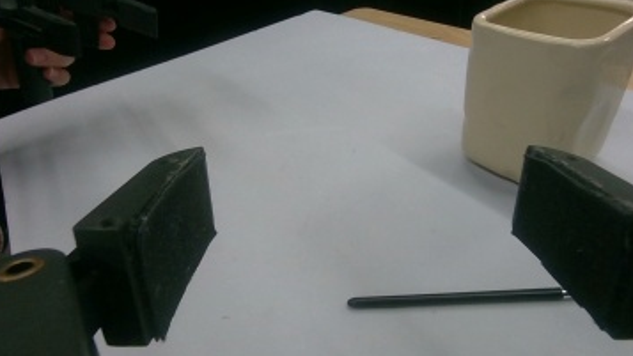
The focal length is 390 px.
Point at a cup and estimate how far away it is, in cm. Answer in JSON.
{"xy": [552, 82], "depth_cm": 21.4}
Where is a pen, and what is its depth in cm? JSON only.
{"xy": [458, 301], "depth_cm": 20.8}
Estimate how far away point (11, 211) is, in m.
0.331
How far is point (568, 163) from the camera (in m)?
0.087
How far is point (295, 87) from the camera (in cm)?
45.1
